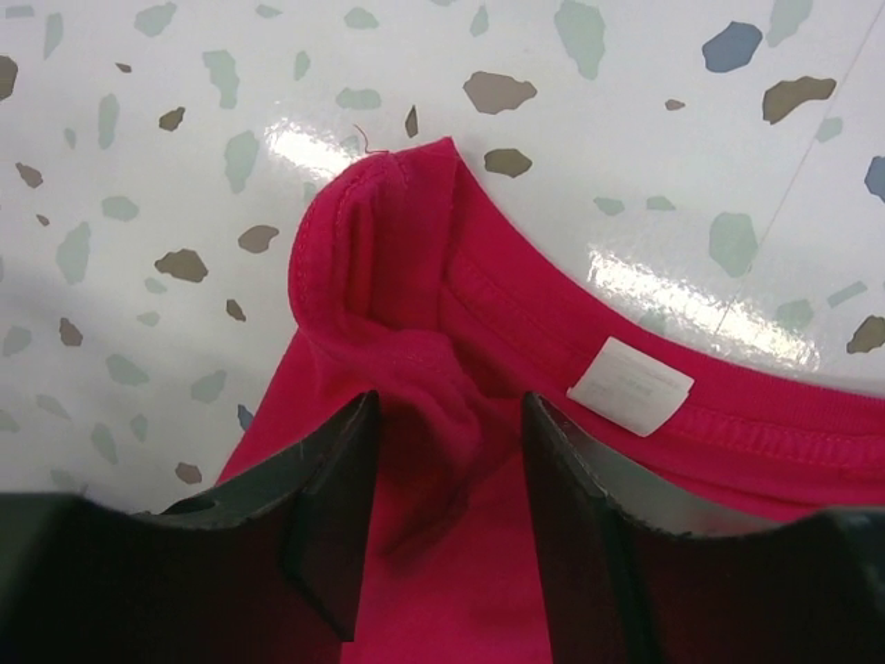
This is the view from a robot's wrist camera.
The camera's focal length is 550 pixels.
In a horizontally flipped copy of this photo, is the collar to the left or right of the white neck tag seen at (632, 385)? Right
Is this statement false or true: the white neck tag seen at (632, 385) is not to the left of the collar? True
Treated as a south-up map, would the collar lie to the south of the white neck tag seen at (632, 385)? Yes
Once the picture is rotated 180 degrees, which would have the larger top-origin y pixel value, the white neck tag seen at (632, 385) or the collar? The collar
